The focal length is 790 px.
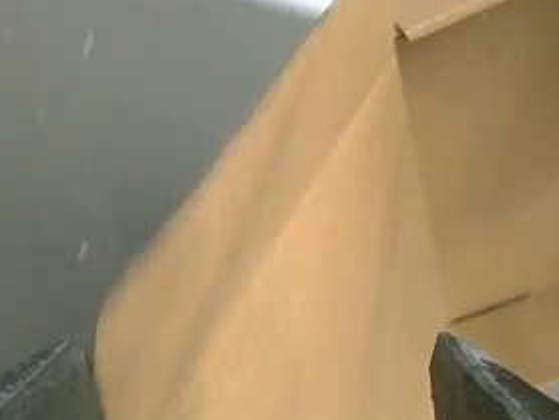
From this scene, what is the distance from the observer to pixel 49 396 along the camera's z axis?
4.78 inches

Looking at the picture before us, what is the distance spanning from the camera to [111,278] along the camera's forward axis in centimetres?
47.9

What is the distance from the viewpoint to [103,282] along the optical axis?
475 millimetres

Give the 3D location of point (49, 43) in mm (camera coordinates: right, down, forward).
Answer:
(-166, -120, 568)

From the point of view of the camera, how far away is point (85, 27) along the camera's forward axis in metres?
0.601

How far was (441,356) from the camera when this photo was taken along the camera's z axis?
0.465 feet

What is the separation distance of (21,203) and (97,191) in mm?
56

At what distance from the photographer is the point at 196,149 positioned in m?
0.595

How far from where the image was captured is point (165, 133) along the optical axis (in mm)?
585

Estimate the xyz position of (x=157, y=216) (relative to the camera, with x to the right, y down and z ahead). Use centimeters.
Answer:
(-8.3, 0.4, 53.3)

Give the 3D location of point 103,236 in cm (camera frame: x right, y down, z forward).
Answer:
(-11.2, 1.7, 49.5)

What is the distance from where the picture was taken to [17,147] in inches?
19.51

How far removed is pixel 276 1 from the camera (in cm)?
79.1
